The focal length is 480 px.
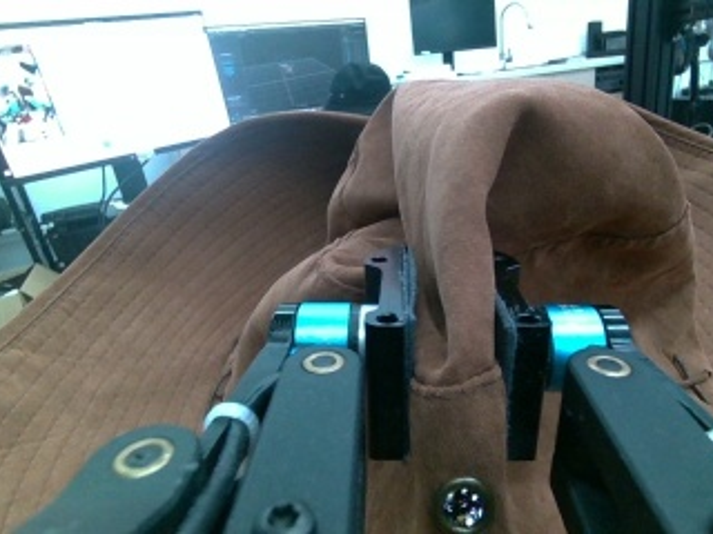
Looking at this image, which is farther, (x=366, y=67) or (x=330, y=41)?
(x=330, y=41)

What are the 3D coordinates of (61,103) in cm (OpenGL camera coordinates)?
(-74.1, 41.3, -126.0)

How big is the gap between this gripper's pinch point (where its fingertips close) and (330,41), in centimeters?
172.4

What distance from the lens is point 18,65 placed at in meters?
1.200

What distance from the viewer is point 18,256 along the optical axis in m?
2.463

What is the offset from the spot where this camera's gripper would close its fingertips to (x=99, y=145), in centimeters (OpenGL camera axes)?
(-70.1, 33.0, -121.6)

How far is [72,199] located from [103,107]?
4.677ft

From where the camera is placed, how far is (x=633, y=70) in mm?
1082

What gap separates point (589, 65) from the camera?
10.367 ft

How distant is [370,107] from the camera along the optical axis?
1.390 metres

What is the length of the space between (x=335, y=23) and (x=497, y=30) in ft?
6.229

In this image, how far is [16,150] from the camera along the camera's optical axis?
123.6cm

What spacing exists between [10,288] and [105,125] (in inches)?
41.65

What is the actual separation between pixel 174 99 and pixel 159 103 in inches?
1.79

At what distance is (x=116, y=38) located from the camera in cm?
129.1

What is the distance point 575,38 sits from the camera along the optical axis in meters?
3.330

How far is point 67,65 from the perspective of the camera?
1250 mm

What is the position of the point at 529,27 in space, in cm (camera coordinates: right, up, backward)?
(117.1, 162.4, -317.3)

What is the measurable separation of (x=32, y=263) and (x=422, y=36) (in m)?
2.482

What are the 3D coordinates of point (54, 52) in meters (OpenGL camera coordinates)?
(-0.739, 0.529, -1.230)

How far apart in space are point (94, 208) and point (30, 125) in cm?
117.3
